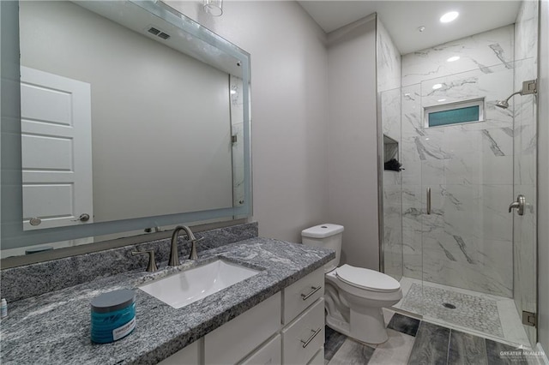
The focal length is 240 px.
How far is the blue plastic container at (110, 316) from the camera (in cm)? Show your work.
Endpoints: (113, 290), (113, 342)
True span ~ 11.8 cm
Span in the image = 342 - 290 = 52 px
Depth = focal length * true span / span in the image = 240 * 11.8 / 52 = 54.5 cm
